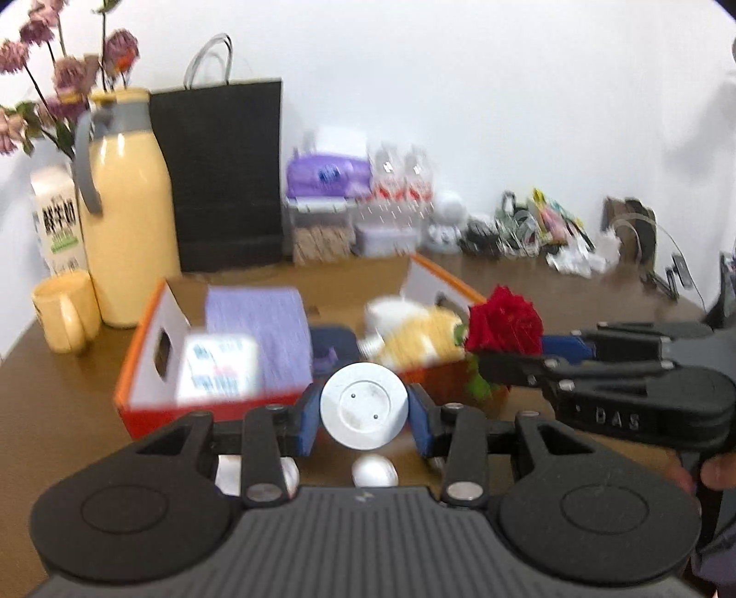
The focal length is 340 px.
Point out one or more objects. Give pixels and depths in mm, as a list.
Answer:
- red cardboard box (152, 368): 243 mm
- white round disc (364, 405): 139 mm

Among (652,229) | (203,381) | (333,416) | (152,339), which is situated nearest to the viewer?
(333,416)

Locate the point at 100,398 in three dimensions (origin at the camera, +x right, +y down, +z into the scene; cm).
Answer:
(-26.9, 9.1, 26.2)

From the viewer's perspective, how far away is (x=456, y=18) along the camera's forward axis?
0.552 meters

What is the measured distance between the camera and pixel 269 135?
473 mm

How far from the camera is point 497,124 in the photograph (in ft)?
2.324

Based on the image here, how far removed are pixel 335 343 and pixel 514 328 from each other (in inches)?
7.31

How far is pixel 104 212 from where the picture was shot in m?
0.314

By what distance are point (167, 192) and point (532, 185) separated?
85.8 cm

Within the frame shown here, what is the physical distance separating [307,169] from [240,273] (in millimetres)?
222

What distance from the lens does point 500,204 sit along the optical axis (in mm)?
810

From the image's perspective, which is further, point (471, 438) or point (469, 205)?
point (469, 205)

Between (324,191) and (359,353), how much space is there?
305 mm

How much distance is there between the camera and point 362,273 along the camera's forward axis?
44.9 cm

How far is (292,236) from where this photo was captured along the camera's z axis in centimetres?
55.7

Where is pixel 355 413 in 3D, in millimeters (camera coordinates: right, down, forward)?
(-4, 44, 138)

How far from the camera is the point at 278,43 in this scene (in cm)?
48.9

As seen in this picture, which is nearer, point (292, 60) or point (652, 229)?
point (292, 60)
